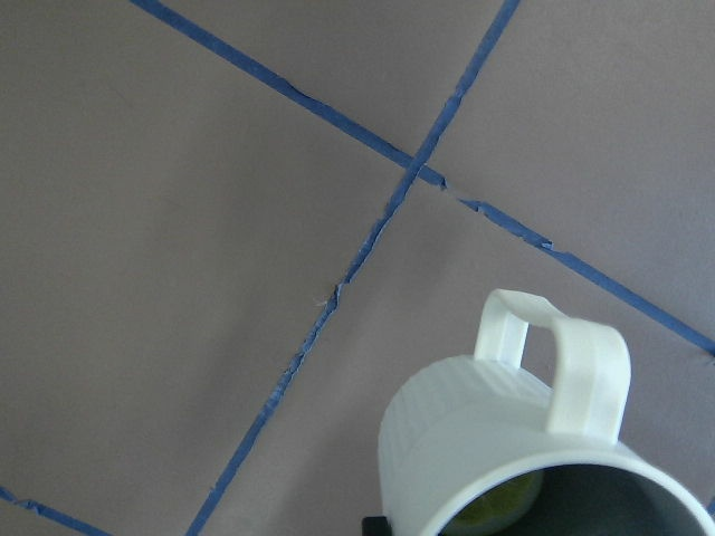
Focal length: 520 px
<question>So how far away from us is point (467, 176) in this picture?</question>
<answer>15.4 inches</answer>
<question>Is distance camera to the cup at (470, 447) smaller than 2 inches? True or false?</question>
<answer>false</answer>
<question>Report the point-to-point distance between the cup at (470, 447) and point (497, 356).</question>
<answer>3.3 inches</answer>
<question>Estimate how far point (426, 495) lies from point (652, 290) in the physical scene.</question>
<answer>14.3 inches</answer>
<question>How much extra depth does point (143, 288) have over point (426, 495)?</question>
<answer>10.3 inches</answer>
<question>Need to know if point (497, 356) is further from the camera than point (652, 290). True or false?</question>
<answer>false</answer>
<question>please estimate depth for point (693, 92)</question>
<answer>15.2 inches</answer>
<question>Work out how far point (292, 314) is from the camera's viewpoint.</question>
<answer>15.9 inches</answer>
